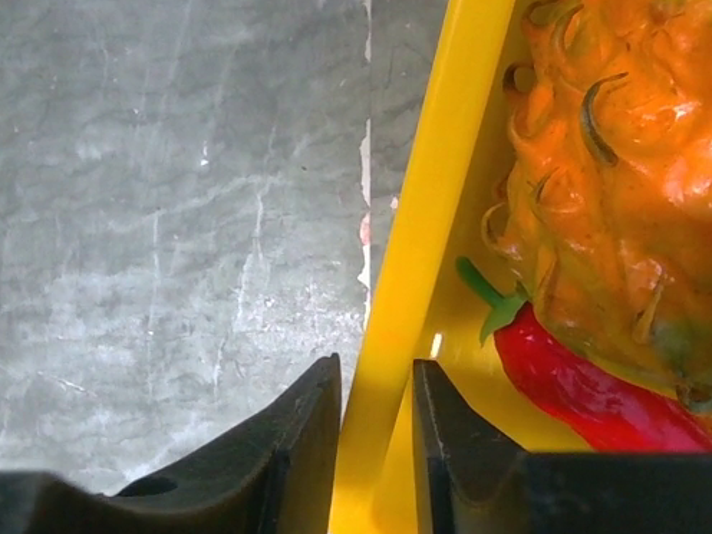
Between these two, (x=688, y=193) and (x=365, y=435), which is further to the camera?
(x=365, y=435)

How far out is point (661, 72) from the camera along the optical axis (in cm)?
9.1

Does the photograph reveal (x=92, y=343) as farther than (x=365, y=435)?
Yes

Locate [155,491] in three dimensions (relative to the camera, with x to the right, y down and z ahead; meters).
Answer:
(-0.023, 0.026, 0.073)

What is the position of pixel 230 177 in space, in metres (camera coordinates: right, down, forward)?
(-0.038, -0.027, 0.193)

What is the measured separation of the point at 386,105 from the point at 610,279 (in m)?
0.100

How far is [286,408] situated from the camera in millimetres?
107

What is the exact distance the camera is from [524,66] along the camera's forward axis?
12.7 centimetres

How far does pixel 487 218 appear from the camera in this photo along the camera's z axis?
13.7 cm

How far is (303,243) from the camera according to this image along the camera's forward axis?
0.644ft

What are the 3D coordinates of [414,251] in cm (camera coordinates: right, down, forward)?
(1.2, -0.3, 12.9)

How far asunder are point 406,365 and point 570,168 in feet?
0.183

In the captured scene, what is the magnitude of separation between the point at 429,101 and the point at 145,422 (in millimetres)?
159

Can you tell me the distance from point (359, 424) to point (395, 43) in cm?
10.5

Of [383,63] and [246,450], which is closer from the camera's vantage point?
[246,450]

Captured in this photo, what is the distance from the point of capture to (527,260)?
12.4 centimetres

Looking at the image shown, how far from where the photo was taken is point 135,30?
185 mm

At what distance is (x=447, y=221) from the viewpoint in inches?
4.94

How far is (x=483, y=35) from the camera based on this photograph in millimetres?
115

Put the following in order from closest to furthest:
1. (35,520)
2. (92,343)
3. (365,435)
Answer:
(35,520), (365,435), (92,343)

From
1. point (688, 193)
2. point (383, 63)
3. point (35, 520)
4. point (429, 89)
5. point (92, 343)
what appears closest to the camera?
point (35, 520)

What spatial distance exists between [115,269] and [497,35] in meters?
0.145

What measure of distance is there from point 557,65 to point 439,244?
0.133ft
